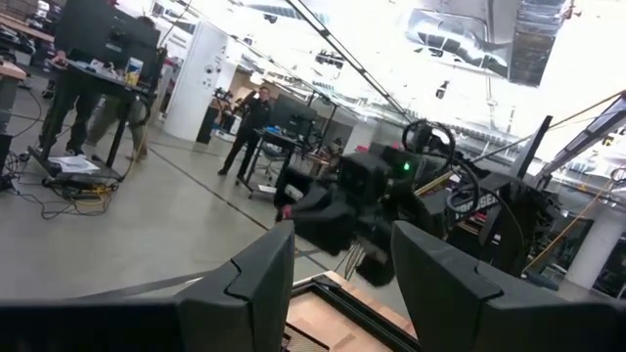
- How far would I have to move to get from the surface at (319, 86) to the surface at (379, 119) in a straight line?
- Approx. 1.13 m.
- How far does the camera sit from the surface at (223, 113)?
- Approx. 5.46 m.
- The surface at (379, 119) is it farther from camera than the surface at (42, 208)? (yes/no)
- Yes.
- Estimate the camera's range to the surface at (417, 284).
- Approx. 0.09 m.
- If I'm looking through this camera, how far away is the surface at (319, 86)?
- Approx. 5.24 m.
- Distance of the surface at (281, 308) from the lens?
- Approx. 0.08 m.
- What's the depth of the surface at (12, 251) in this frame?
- Approx. 1.66 m.
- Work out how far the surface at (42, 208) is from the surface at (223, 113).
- Approx. 3.59 m.
